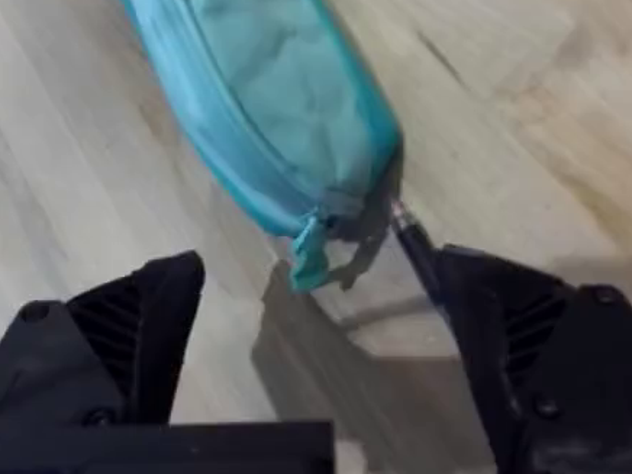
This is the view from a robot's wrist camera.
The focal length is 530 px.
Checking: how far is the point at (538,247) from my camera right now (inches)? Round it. Roughly 8 inches.
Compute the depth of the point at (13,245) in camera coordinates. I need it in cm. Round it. Roughly 33 centimeters.
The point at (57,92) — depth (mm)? Roughly 323 millimeters.
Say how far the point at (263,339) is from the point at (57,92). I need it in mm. Roughly 203 millimeters.
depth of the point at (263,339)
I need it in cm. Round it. Roughly 26 centimeters.
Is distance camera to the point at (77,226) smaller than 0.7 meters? Yes.
